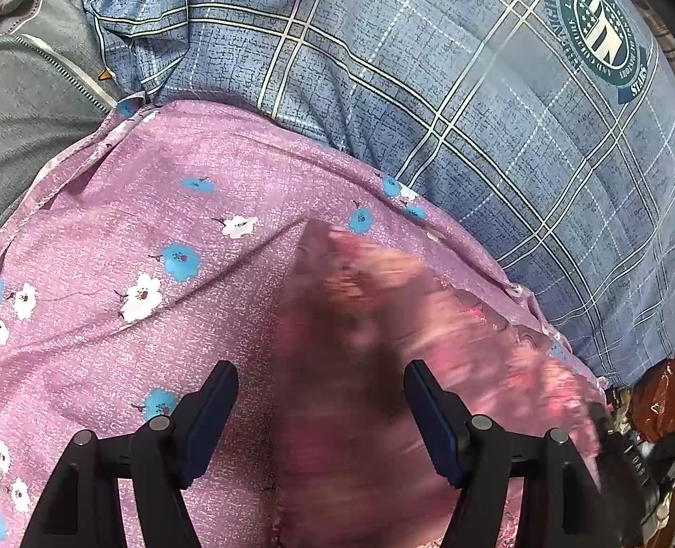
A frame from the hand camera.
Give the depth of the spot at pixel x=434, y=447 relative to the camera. approximately 7.9 centimetres
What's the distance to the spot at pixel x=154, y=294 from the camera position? approximately 14.2 centimetres
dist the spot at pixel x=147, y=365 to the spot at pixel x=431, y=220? approximately 26.0 centimetres
